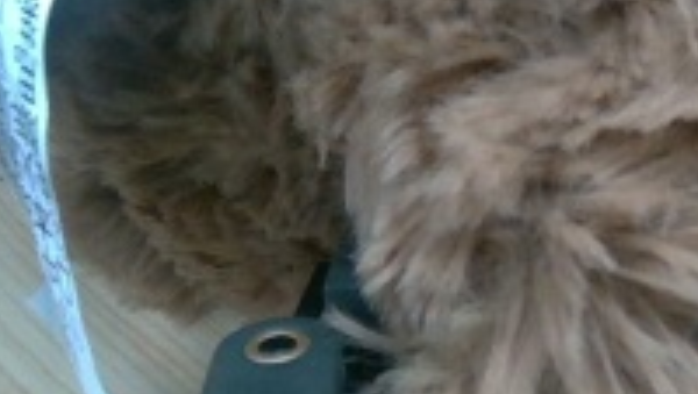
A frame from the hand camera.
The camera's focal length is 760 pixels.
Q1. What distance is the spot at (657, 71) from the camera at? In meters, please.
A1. It's 0.071 meters away.

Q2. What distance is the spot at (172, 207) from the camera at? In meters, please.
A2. It's 0.107 meters away.

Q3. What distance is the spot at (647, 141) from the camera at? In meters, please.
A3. It's 0.070 meters away.

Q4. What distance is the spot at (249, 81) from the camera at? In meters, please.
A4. It's 0.097 meters away.

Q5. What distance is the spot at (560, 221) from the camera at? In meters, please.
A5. It's 0.070 meters away.

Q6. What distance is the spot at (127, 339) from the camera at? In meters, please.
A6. It's 0.171 meters away.

